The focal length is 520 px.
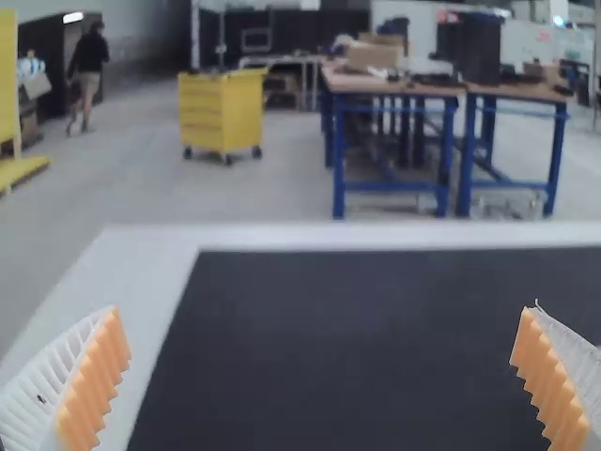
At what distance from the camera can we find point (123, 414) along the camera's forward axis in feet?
1.784

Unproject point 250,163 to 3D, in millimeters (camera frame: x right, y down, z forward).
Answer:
(-711, -695, 4948)

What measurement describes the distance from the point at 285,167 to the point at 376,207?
1402 mm

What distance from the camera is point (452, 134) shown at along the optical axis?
3.331m

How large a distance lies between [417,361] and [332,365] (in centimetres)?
11.4

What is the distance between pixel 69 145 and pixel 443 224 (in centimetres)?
610.0

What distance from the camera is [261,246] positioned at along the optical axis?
1024mm

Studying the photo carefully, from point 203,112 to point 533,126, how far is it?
4.679m

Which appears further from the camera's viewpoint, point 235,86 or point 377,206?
point 235,86

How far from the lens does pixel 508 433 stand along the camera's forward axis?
525 millimetres

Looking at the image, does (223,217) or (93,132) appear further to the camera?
(93,132)

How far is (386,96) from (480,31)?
30.85 inches

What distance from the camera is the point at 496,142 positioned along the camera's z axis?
5591 millimetres

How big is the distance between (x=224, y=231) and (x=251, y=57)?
751.5 cm

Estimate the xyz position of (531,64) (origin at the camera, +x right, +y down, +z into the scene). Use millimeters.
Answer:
(1507, -1240, 3306)

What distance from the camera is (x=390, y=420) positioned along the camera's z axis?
56.0 cm

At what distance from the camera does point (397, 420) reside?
0.559 m

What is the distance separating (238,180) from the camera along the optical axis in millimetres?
4362

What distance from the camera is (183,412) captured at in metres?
0.562

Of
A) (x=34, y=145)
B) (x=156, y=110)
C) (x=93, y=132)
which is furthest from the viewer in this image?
(x=156, y=110)

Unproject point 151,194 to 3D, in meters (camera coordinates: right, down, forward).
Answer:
(-1.403, -0.333, 4.018)

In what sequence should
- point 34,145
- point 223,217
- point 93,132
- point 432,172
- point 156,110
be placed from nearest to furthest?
point 223,217 → point 432,172 → point 34,145 → point 93,132 → point 156,110
